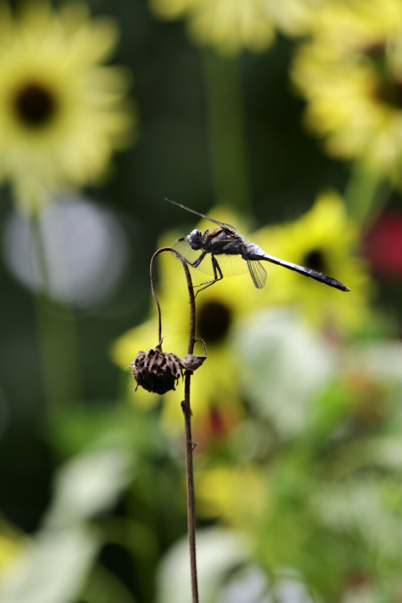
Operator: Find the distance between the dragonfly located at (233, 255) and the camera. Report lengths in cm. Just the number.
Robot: 31.4
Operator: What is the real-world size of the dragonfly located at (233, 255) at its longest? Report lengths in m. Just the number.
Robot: 0.046
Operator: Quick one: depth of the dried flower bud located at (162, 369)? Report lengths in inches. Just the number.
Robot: 11.2
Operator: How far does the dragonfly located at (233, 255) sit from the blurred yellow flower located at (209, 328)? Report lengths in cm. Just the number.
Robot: 23.3
